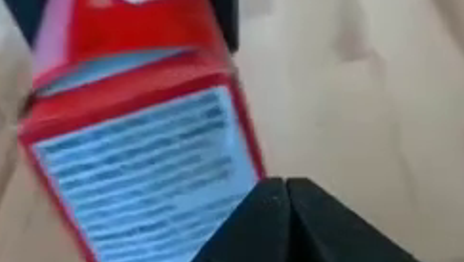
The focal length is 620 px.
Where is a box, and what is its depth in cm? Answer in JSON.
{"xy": [136, 127], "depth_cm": 10.7}
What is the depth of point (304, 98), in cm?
29.2
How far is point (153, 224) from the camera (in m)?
0.117
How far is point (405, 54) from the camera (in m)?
0.303
